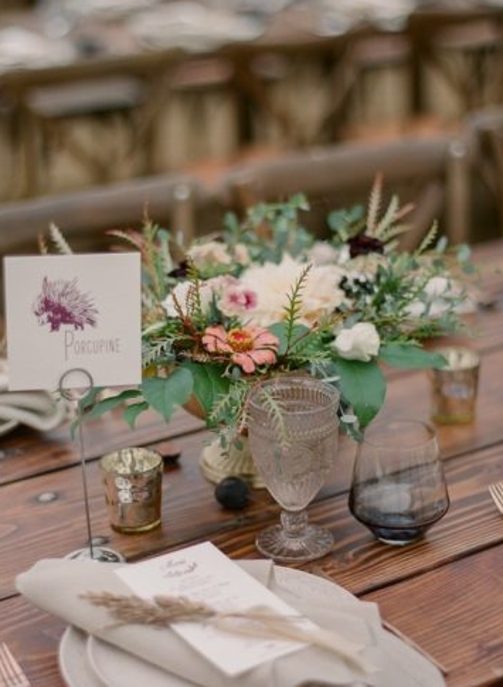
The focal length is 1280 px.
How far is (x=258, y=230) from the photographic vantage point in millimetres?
1772

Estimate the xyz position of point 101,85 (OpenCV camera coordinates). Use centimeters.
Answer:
(-52, -90, 444)

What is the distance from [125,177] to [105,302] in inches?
101

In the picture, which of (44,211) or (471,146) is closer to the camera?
(44,211)

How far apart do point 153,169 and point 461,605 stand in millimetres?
2969

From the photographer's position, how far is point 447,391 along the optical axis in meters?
1.61

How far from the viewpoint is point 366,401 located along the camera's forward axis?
1.32m

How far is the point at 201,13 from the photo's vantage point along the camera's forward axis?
4.54 meters

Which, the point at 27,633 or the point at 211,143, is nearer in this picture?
the point at 27,633

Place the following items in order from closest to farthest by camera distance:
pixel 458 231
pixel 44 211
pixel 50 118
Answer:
pixel 44 211
pixel 458 231
pixel 50 118

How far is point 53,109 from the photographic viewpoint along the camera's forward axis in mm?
4183

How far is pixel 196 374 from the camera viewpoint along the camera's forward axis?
134cm

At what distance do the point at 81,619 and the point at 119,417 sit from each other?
1.92 ft

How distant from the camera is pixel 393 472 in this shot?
129 cm

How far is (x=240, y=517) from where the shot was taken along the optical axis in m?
1.41

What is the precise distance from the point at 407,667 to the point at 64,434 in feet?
2.29

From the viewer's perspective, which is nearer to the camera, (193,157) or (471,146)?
(471,146)

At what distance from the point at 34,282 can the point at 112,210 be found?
836mm

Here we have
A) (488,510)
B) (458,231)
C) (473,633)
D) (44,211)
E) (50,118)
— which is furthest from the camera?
(50,118)

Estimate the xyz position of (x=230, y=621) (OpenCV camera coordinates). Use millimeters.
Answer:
(-19, 245, 1127)

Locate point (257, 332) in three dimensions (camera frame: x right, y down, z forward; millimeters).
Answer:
(6, -12, 1348)

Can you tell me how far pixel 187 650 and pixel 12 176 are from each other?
10.7ft

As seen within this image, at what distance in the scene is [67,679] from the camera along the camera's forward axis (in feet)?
3.61
